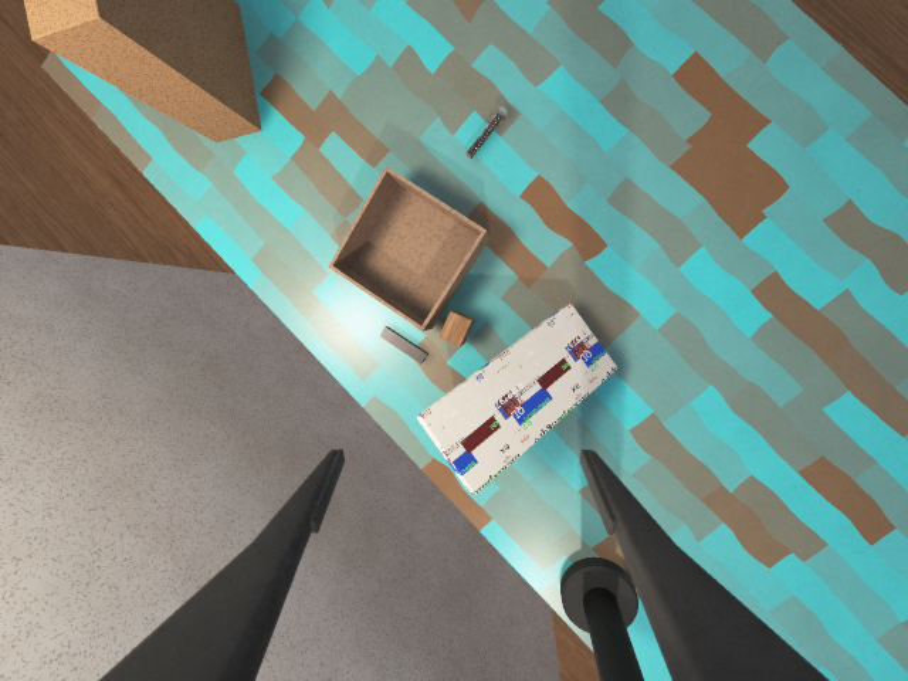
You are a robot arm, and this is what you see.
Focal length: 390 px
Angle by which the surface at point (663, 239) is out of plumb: 90 degrees
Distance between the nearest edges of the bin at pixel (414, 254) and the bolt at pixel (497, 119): 66 millimeters
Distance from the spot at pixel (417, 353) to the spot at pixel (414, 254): 126 millimeters
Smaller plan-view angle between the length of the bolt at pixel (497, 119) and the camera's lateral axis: 50 degrees
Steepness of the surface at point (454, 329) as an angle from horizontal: 0 degrees
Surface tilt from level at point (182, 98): 90 degrees
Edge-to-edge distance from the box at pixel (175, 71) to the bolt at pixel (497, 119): 276 millimeters
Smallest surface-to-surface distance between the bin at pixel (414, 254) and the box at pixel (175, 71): 197 millimeters
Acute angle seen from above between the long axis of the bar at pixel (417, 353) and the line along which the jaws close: 33 degrees
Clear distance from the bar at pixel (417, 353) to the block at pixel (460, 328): 33 millimeters
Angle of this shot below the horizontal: 80 degrees
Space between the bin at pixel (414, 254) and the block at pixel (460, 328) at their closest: 12 millimeters
